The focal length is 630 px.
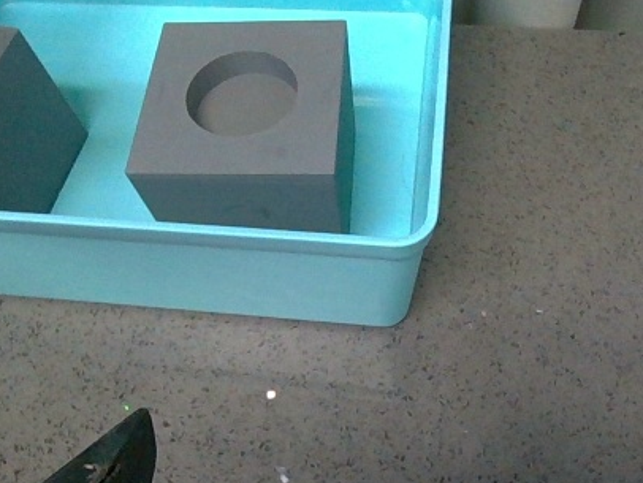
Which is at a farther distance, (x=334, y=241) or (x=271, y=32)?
(x=271, y=32)

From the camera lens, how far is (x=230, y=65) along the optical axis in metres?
0.31

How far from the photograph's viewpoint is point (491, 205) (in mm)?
339

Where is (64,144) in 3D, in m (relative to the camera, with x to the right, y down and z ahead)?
(-0.146, -0.055, 0.369)

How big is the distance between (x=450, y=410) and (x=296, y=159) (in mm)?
134

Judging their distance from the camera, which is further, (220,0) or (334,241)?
(220,0)

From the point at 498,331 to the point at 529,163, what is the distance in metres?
0.10

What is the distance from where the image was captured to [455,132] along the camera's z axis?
1.203 ft

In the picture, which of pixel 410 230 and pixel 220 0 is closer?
pixel 410 230

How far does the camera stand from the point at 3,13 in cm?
45.3

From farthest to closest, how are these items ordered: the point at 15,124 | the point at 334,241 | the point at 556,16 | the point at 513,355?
the point at 556,16, the point at 15,124, the point at 513,355, the point at 334,241

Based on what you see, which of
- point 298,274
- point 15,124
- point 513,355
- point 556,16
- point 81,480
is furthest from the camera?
point 556,16

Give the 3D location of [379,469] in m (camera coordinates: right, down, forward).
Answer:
(0.026, 0.103, 0.276)

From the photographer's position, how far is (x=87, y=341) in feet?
1.06

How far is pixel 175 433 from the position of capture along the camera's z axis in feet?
0.97

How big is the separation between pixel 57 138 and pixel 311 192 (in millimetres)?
174

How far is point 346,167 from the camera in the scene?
0.31 metres

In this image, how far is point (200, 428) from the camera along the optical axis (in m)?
0.29

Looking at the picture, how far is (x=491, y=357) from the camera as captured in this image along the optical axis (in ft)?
0.97

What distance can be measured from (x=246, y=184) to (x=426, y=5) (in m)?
0.21

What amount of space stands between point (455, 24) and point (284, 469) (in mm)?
322

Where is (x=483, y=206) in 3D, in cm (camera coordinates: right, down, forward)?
(8.8, -1.9, 33.9)

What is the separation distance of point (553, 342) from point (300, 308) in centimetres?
12.3
